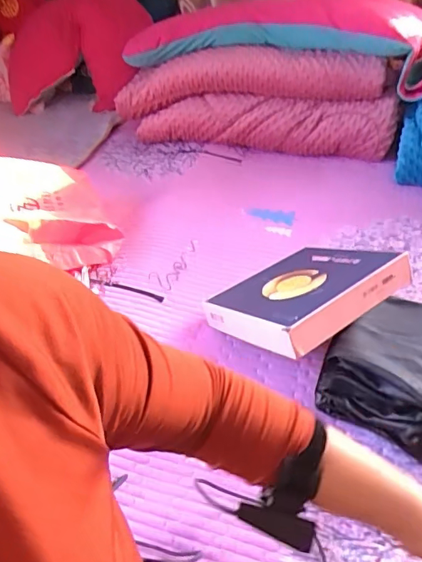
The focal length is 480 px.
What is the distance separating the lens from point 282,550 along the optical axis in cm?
58.6

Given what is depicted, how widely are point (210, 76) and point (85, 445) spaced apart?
46.49 inches

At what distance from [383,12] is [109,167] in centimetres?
76.5

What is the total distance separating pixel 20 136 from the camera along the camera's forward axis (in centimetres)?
159.1

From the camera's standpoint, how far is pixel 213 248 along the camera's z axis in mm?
1031

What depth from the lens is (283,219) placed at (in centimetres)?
110.0

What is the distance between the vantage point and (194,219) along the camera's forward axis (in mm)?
1122

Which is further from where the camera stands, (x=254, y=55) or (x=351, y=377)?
(x=254, y=55)

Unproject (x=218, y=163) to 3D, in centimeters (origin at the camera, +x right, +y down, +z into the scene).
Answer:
(2.1, -31.4, 128.9)

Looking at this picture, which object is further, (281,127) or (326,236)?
(281,127)

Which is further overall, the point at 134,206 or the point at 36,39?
the point at 36,39

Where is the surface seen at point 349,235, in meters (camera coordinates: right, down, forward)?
(0.303, -0.099, 1.056)

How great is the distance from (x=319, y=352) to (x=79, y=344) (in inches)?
24.28

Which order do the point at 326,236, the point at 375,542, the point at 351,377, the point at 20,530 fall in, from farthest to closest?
the point at 326,236 → the point at 351,377 → the point at 375,542 → the point at 20,530

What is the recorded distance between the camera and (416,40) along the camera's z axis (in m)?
1.08

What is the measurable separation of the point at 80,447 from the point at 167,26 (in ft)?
4.68

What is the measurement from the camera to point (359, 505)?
41.2 cm

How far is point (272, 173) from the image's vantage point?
4.214 feet

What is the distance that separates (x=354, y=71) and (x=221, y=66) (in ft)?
1.10

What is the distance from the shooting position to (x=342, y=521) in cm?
61.2

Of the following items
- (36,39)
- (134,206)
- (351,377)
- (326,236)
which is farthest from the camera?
(36,39)

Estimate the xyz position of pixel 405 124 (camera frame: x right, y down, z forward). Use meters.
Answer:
(0.477, -0.385, 1.193)

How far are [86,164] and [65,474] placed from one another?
1196 millimetres
